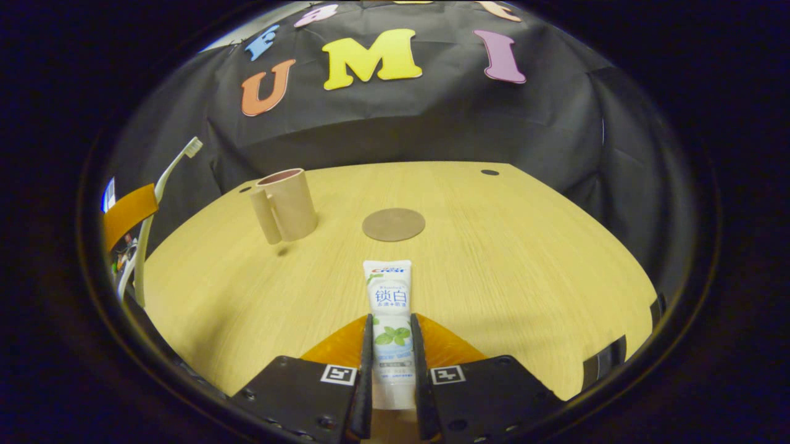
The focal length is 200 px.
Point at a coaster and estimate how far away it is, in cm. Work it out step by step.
Position in the image: (394, 225)
Endpoints: (362, 225), (425, 225)
Size in pixels = 425 - 362 = 63 px
Real size: about 8.8 cm
Distance = focal length * real size / size in pixels = 200 * 8.8 / 63 = 27.9 cm
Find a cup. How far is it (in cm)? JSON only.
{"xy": [286, 205], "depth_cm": 22.7}
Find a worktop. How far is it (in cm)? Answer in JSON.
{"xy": [524, 259], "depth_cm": 19.1}
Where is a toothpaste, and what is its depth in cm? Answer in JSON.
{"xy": [391, 320], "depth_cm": 12.2}
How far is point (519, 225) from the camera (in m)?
0.253
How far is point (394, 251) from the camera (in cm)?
22.4
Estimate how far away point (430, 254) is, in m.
0.216
